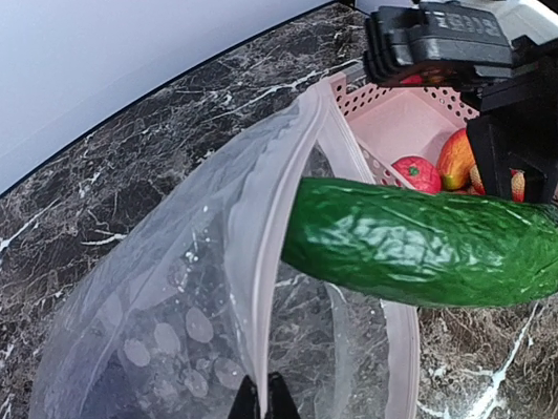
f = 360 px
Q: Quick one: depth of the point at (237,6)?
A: Around 55.9 cm.
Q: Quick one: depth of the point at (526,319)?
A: Around 31.6 cm.
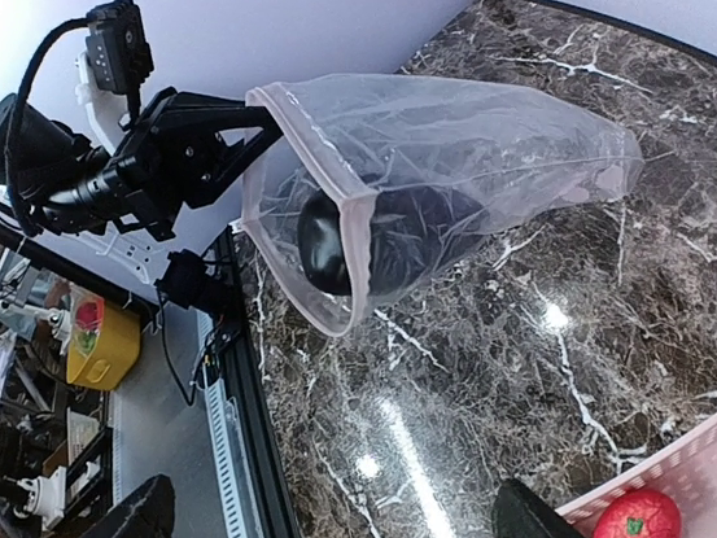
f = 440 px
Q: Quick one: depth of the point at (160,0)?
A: Around 60.0 cm.
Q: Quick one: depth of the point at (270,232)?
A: Around 29.3 cm.
